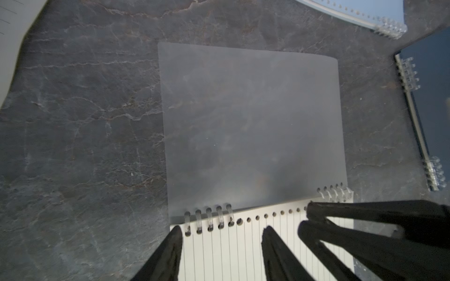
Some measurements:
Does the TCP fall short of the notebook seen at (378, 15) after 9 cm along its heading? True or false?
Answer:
true
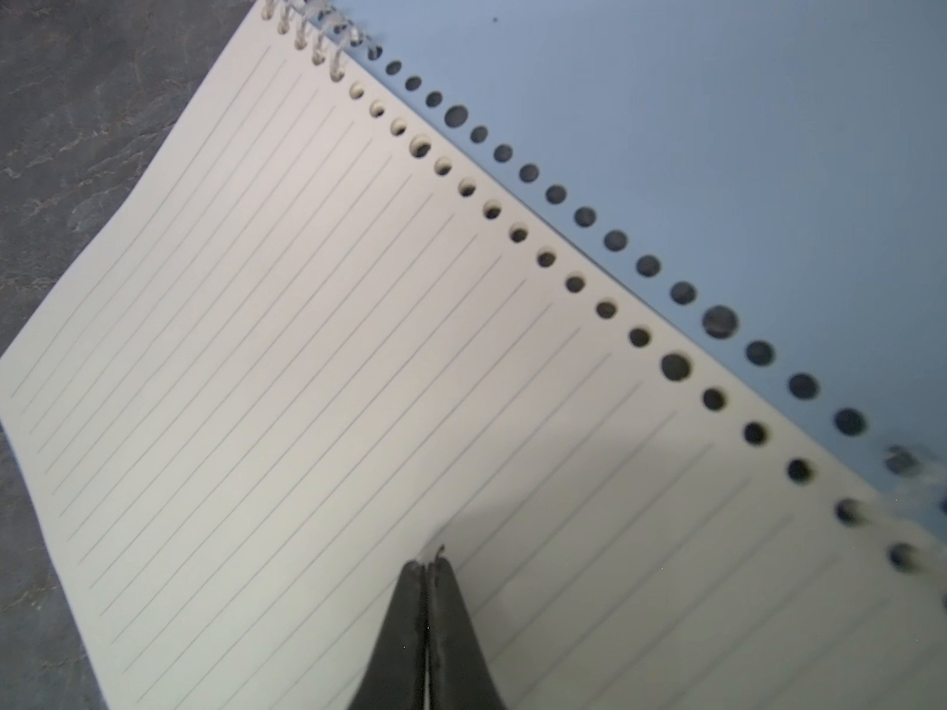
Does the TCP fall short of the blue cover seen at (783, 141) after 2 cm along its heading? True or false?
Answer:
true
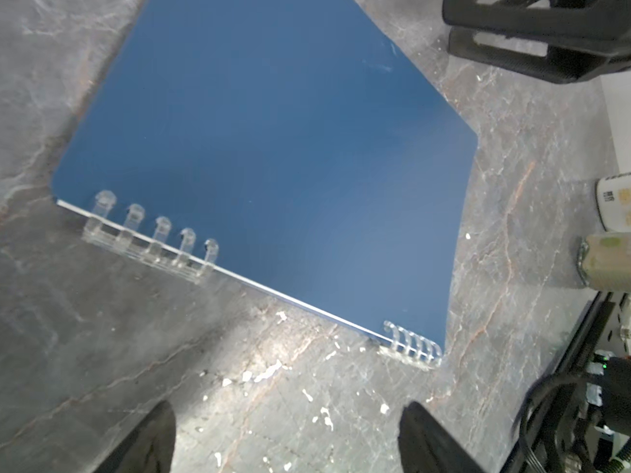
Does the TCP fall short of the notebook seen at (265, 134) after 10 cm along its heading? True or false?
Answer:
false
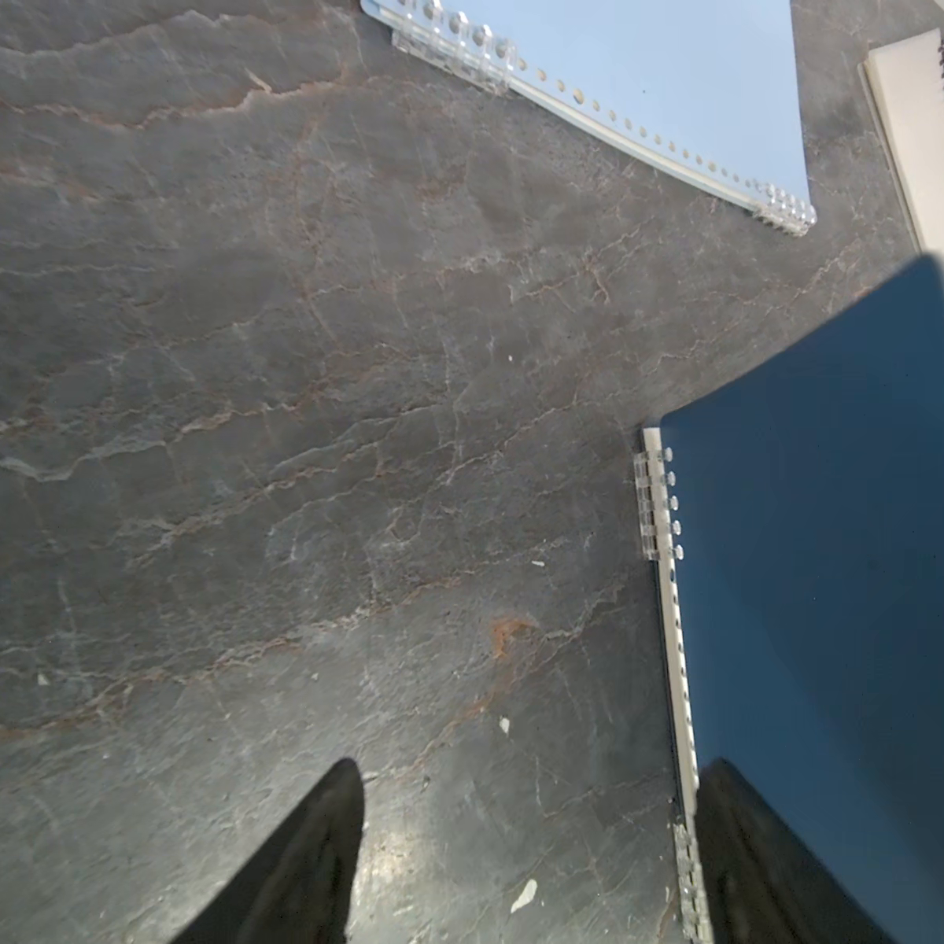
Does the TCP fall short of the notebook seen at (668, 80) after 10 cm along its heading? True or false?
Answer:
true
